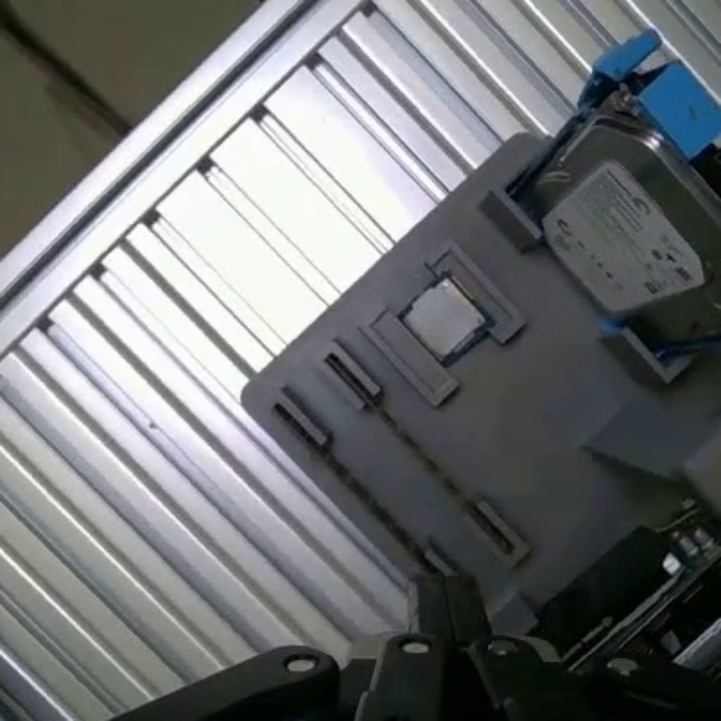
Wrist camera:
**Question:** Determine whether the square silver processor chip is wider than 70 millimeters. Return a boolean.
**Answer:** false

